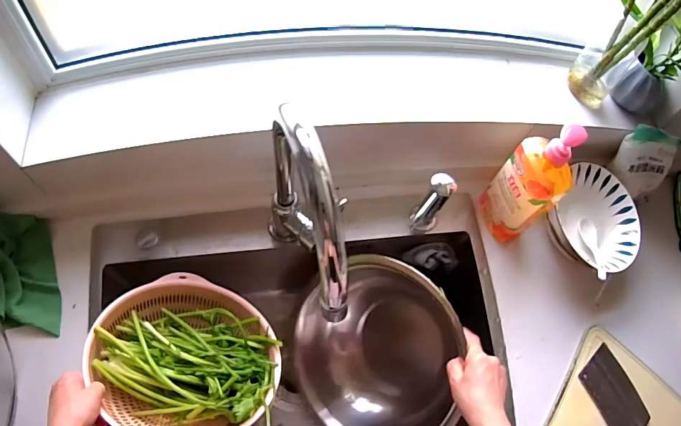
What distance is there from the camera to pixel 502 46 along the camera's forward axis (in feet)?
2.327

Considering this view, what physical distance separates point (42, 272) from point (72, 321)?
114 millimetres

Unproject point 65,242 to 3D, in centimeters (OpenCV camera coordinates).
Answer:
(-45.7, 4.0, 63.2)

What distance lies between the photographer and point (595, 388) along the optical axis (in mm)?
622

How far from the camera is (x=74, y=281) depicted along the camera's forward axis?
1.997ft

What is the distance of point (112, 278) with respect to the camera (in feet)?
2.058

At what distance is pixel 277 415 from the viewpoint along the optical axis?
2.455 ft

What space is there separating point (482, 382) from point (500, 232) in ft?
0.918

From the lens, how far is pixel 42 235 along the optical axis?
24.84 inches

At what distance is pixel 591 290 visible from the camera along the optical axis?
0.704m

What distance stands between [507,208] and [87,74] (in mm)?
688

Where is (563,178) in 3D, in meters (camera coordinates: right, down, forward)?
(0.339, -0.059, 0.604)

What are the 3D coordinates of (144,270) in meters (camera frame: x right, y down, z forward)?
(-0.322, 0.091, 0.673)

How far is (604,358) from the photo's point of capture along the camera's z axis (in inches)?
25.43

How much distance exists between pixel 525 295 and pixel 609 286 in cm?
18.1

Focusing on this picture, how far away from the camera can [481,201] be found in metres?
0.737

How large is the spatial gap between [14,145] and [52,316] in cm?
28.2
